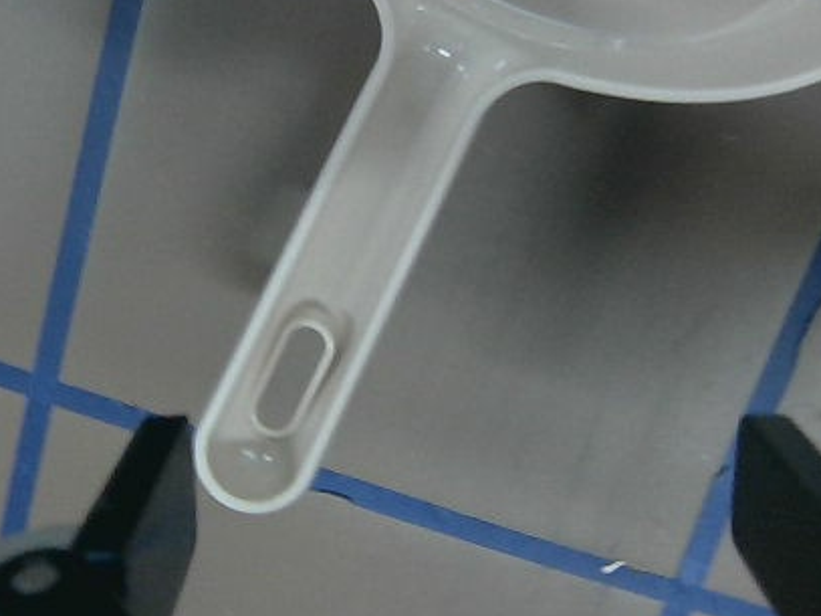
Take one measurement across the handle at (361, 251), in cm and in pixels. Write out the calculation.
True span ≈ 16.0 cm
Opposite edges: (243, 510), (466, 23)
Span in the image = √((466 − 243)² + (510 − 23)²) = 536 px
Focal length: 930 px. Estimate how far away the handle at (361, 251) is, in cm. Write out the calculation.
Depth = focal length × true span ÷ span in the image = 930 × 16.0 ÷ 536 = 27.8 cm
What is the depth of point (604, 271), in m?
0.306
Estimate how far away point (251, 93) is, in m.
0.307
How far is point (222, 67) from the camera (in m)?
0.306
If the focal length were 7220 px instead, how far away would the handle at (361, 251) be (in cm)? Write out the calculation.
Depth = focal length × true span ÷ span in the image = 7220 × 16.0 ÷ 536 = 215.5 cm
